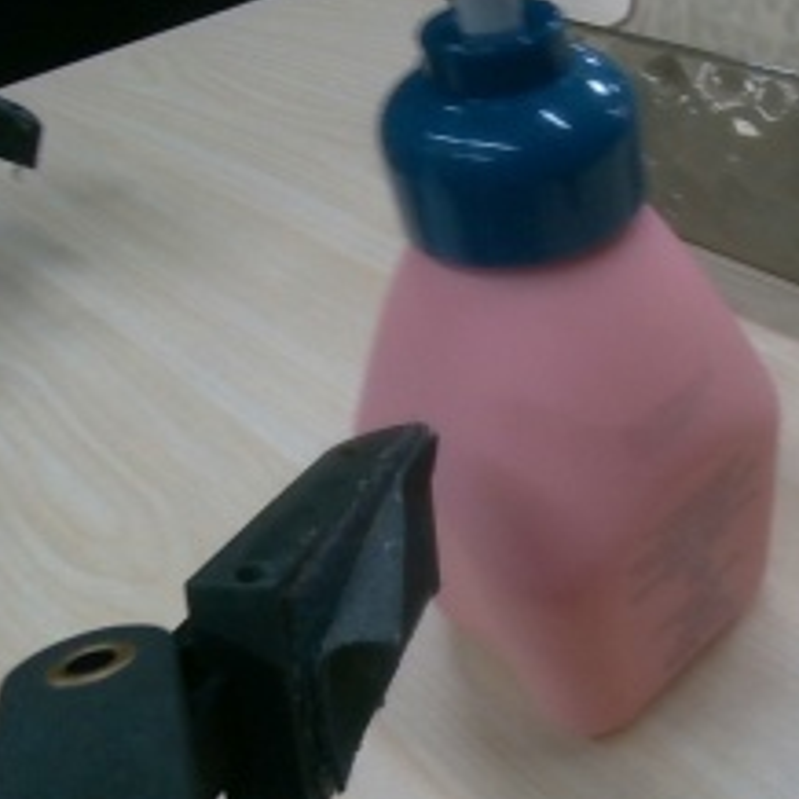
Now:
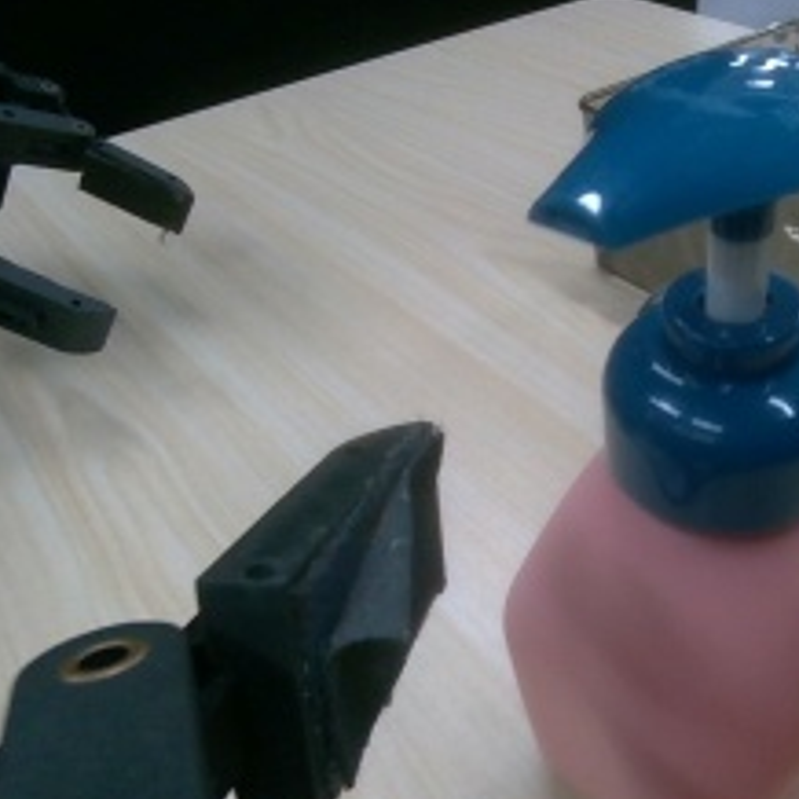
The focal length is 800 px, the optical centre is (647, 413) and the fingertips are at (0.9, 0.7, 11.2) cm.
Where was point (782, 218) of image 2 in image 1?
[654, 73]
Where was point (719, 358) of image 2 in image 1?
[482, 70]
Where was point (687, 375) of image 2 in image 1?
[458, 100]
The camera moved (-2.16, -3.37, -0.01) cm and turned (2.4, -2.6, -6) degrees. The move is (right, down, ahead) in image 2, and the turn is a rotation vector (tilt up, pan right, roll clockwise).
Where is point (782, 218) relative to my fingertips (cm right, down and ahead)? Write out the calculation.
In image 1: (654, 73)
Lens distortion: small
Without the rotation = (654, 73) rotated by (-2.4, 2.6, 6) degrees = (723, 116)
Parallax in y = 116 - 218 = -102 px
Pixels from centre = 116 - 413 = -297 px
Depth = (focal length * move down - pixels from centre * move ahead) / parallax = (800 * (-3.37) - (-297) * (-0.01)) / (-102) = (-2696 - 2.97) / (-102) = -2698.97 / (-102) = 26.5 cm
Right of the camera = (x - centre x) * depth / focal length = (782 - 647) * 26.5 / 800 = 4.5 cm
Down from the camera = (y - centre y) * depth / focal length = (218 - 413) * 26.5 / 800 = -6.5 cm
Offset = (right, down, depth) - fingertips = (4.5, -6.5, 26.5) - (0.9, 0.7, 11.2) = (3.6, -7.2, 15.3) cm
Between the fingers? no
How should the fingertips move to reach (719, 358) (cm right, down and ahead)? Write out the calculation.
In image 1: (482, 70)
Lens distortion: small
Without the rotation = (482, 70) rotated by (-2.4, 2.6, 6) degrees = (556, 98)
Parallax in y = 98 - 358 = -260 px
Pixels from centre = 98 - 413 = -315 px
Depth = (focal length * move down - pixels from centre * move ahead) / parallax = (800 * (-3.37) - (-315) * (-0.01)) / (-260) = (-2696 - 3.15) / (-260) = -2699.15 / (-260) = 10.4 cm
Right of the camera = (x - centre x) * depth / focal length = (719 - 647) * 10.4 / 800 = 0.9 cm
Down from the camera = (y - centre y) * depth / focal length = (358 - 413) * 10.4 / 800 = -0.7 cm
Offset = (right, down, depth) - fingertips = (0.9, -0.7, 10.4) - (0.9, 0.7, 11.2) = (0.0, -1.4, -0.8) cm
Between the fingers? maybe
